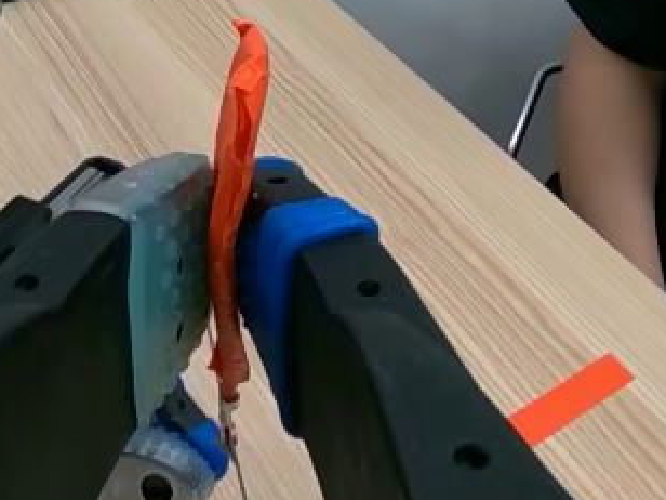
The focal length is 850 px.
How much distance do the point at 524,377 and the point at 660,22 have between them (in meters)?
0.317

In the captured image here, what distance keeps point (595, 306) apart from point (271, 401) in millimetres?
206

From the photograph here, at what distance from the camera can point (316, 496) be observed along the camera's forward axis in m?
0.431

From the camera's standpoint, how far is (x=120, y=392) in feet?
0.340

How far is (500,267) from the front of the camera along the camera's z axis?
53.6 centimetres

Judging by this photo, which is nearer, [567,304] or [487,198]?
[567,304]

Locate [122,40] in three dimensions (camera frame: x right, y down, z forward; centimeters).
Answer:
(-16.6, -16.5, 65.0)

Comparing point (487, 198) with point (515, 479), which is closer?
point (515, 479)

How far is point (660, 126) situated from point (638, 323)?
243mm

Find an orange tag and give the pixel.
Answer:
(243, 100)

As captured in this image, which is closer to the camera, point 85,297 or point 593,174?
point 85,297

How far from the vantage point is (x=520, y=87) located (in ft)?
3.303

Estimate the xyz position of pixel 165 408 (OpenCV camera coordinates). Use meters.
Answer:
(-0.042, 0.039, 0.217)

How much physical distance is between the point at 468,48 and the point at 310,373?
91.8cm

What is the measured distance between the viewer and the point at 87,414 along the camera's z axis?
0.095 metres

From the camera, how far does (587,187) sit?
2.256 feet

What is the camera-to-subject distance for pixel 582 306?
20.49 inches

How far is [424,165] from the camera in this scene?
1.926 feet
